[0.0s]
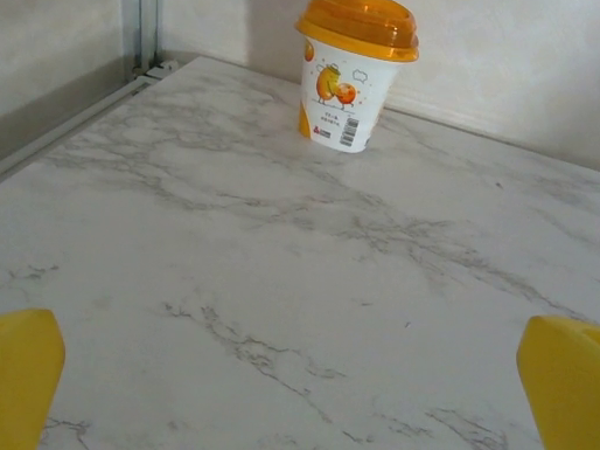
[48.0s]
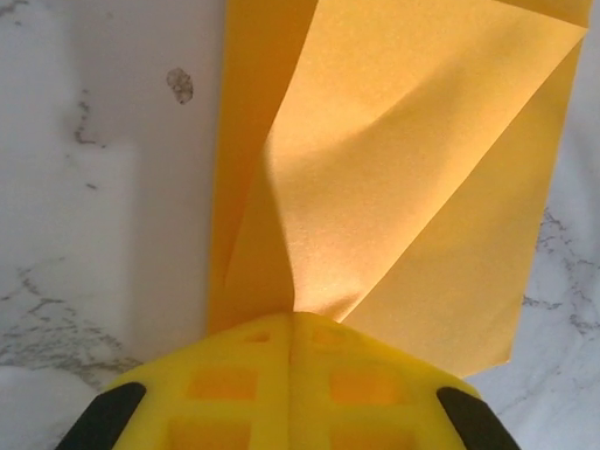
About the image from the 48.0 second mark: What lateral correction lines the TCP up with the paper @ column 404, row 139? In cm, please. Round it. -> 2 right
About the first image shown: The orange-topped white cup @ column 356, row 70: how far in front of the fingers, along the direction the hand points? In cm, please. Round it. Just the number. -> 28
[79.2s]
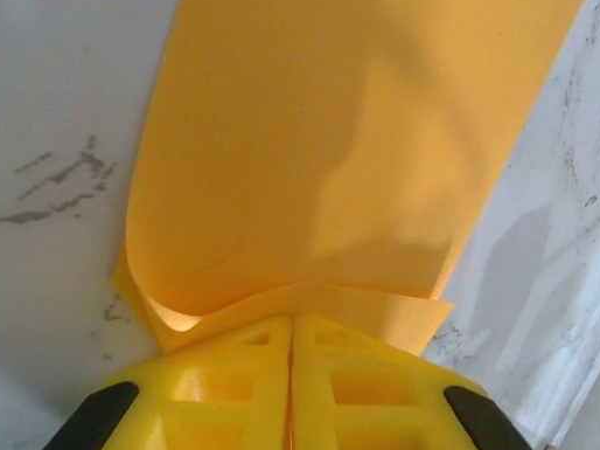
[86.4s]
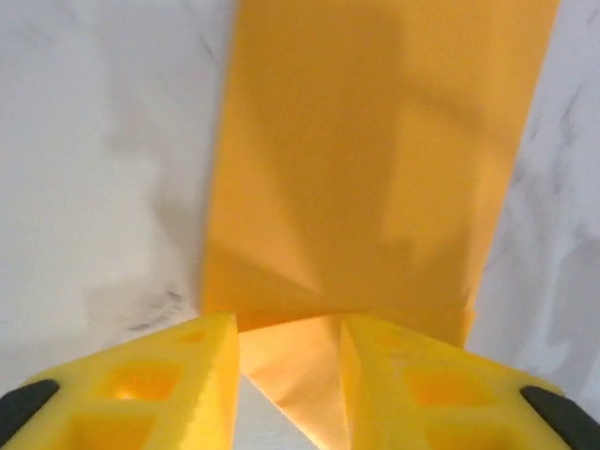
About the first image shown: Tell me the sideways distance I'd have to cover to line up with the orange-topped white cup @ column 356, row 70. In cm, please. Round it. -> 5 right
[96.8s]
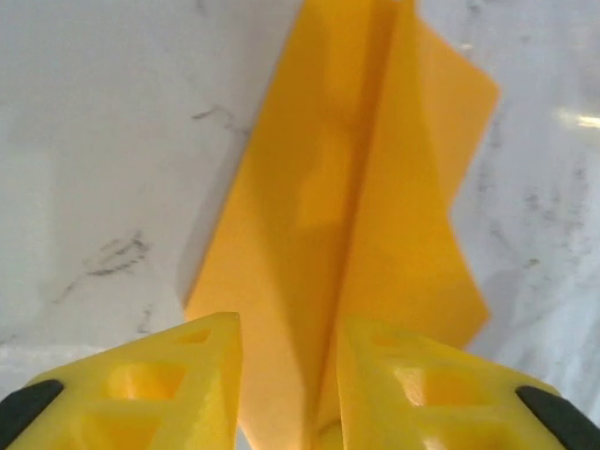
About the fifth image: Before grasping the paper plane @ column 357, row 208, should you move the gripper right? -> yes
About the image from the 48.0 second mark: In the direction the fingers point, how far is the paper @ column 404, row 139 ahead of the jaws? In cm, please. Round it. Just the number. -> 2
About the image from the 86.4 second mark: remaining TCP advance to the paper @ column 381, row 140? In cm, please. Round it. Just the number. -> 4
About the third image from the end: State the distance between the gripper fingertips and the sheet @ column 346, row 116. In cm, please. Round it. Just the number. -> 5
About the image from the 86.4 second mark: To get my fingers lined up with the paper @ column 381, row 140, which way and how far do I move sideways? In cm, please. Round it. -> 2 right
